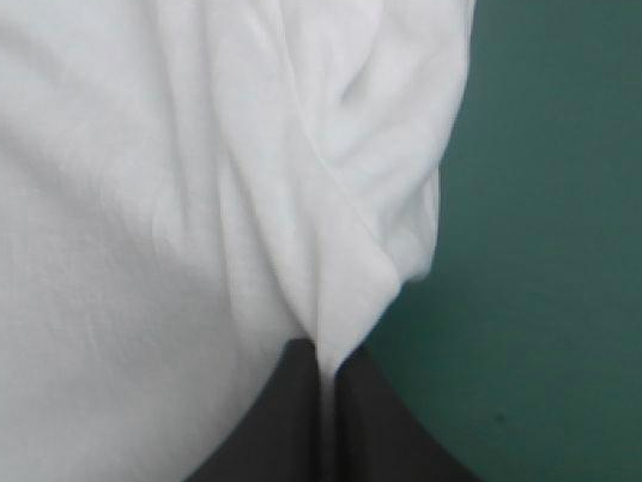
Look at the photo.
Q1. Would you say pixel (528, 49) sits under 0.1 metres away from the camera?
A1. no

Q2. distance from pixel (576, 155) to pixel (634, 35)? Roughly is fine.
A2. ~0.05 metres

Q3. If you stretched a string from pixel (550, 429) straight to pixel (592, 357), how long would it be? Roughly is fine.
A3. ~0.03 metres

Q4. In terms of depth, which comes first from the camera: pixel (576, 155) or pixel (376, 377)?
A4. pixel (376, 377)

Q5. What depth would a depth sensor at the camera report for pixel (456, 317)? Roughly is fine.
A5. ~0.23 metres

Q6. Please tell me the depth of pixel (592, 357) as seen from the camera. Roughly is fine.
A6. ~0.23 metres

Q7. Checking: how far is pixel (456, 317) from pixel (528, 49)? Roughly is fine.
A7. ~0.10 metres

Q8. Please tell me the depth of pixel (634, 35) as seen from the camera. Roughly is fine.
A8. ~0.22 metres

